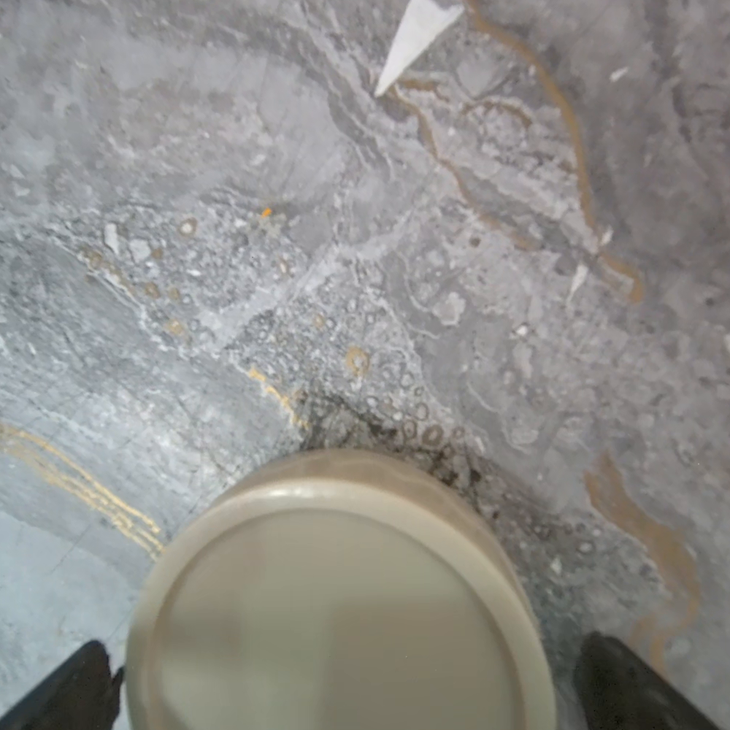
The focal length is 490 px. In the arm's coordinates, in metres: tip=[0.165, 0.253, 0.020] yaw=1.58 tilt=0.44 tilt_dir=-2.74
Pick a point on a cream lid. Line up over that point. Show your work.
Cream lid: at (340, 655)
Where the gripper would land: (358, 669)
Offset right in the picture ≈ -0.001 m
Offset up in the picture ≈ 0.010 m
Picture right, in the arm's axes = (cos(yaw), sin(yaw)) = (cos(1.58), sin(1.58)) = (-0.009, 1.000)
Picture up, in the arm's axes = (-sin(yaw), cos(yaw)) = (-1.000, -0.009)
Move = offset right × picture right + offset up × picture up = -0.001 × (-0.009, 1.000) + 0.010 × (-1.000, -0.009) = (-0.010, -0.001) m
Goal = tip + move = (0.165, 0.253) + (-0.010, -0.001) = (0.155, 0.252) m
Length of the move = √((-0.010)² + (-0.001)²) = 0.010 m
Lined up already (within 0.02 m)? 0.010 < 0.02, so yes
